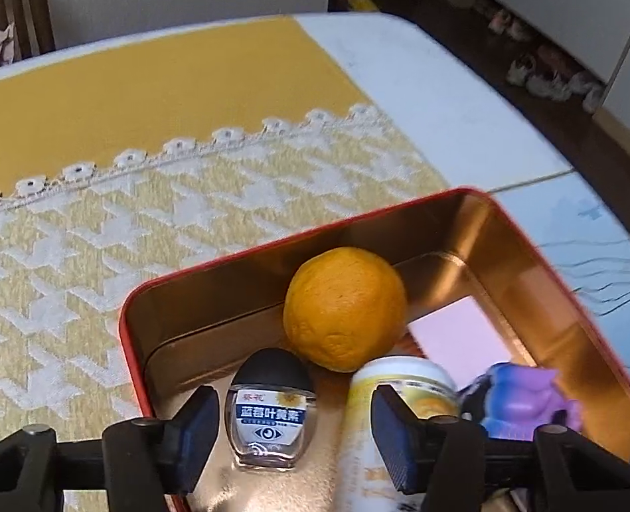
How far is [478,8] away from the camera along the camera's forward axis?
2.32 metres

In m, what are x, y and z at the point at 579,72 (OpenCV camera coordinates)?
(1.160, -0.814, 1.855)

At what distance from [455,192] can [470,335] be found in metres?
0.07

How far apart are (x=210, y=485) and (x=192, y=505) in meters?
0.01

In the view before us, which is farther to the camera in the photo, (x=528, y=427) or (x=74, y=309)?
(x=74, y=309)

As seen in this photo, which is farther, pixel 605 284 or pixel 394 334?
pixel 605 284

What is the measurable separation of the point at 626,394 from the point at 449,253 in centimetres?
12.6

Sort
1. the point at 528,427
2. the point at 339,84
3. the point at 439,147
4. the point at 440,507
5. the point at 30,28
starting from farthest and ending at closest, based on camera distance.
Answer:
the point at 30,28 > the point at 339,84 > the point at 439,147 > the point at 528,427 > the point at 440,507

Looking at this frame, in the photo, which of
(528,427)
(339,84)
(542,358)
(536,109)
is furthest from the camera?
(536,109)

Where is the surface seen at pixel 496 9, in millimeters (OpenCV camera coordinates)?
(936, -1266, 2206)

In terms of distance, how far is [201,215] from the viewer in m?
0.29

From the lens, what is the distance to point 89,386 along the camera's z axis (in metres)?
0.22

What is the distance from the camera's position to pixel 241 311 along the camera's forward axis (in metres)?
0.24

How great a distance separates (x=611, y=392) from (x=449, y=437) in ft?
0.48

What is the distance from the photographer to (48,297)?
24.9 centimetres

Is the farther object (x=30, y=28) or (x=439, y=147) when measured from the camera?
(x=30, y=28)

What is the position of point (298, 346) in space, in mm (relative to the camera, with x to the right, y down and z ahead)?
(-7, 39, 211)

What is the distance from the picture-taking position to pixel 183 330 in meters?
0.22

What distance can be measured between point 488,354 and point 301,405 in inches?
3.83

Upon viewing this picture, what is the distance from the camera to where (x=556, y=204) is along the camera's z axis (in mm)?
342

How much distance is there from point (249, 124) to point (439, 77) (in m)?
0.19

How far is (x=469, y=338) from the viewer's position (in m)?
0.24

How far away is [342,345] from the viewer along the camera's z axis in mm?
200
